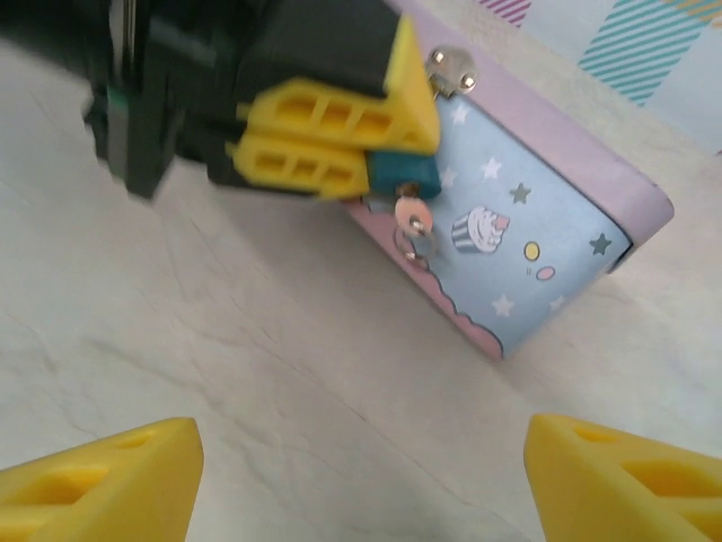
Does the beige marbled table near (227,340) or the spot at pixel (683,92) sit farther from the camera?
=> spot at pixel (683,92)
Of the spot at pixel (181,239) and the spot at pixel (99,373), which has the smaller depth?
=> spot at pixel (99,373)
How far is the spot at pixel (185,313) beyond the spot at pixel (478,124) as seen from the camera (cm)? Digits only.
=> 7.9
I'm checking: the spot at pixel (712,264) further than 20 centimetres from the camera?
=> yes
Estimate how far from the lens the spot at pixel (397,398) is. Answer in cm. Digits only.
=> 22.7
